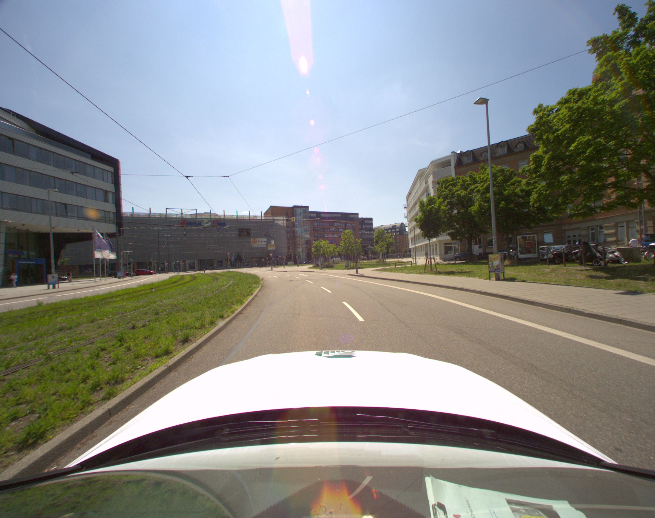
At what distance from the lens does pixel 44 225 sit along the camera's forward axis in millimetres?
34865

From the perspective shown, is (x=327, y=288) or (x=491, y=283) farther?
(x=327, y=288)

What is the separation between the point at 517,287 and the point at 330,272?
24699mm

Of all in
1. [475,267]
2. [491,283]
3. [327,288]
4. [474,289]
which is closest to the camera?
[474,289]

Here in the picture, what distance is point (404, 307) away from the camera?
7654 mm

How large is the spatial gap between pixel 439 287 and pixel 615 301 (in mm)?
6126

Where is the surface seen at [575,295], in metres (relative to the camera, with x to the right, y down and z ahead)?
(7.42, 1.12, 7.47)

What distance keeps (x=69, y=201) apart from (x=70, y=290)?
2861 centimetres

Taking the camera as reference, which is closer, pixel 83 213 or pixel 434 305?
pixel 434 305

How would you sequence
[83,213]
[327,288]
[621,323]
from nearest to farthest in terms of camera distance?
[621,323] → [327,288] → [83,213]

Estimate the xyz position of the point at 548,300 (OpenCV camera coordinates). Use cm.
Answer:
(625, 124, 709)

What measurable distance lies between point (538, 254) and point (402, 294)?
49.5 feet

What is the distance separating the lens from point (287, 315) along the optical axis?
23.3ft

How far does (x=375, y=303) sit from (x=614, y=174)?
14.2 meters

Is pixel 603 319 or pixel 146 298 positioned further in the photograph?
pixel 146 298

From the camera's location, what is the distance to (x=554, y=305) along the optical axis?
21.6 ft

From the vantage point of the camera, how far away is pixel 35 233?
131 ft

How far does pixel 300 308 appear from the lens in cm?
810

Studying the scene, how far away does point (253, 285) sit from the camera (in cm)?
1651

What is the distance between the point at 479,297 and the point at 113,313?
1260 cm

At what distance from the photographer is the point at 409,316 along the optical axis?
6366 millimetres

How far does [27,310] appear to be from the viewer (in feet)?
32.0

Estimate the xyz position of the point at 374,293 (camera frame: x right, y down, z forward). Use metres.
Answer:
(1.97, 1.62, 11.29)
